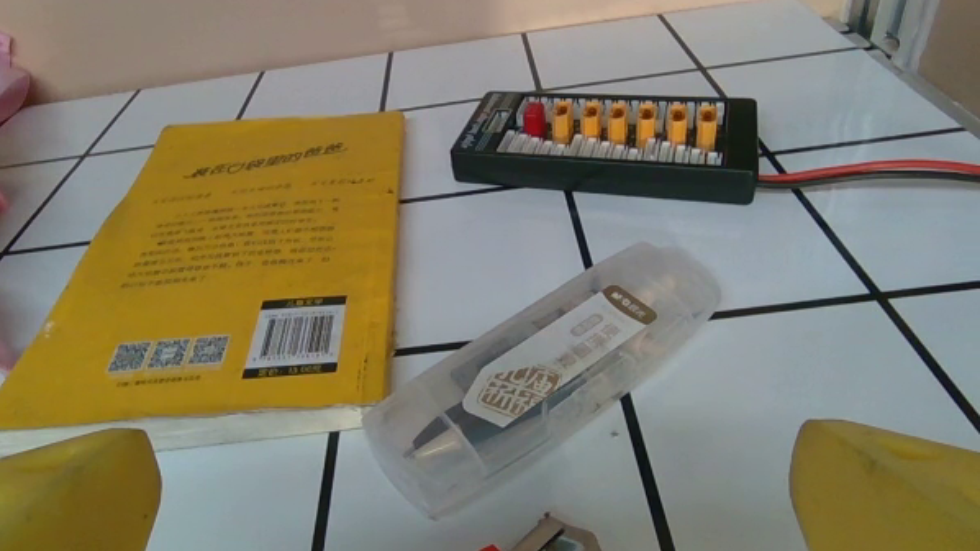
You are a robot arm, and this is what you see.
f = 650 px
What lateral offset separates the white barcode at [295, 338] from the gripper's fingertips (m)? For the white barcode at [295, 338]: 0.063 meters left.
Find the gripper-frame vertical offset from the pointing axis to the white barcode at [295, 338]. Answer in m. It's 0.076 meters down.
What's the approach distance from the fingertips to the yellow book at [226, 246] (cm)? Looks like 18.8 centimeters.
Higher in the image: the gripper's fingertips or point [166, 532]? In the image, the gripper's fingertips appear higher than point [166, 532].
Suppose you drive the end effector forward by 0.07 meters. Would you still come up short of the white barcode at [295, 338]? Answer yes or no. yes
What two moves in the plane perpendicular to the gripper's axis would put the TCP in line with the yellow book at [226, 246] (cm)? It's 10.6 centimeters left and 6.9 centimeters down.
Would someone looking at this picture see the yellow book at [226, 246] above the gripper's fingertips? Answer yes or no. Yes.
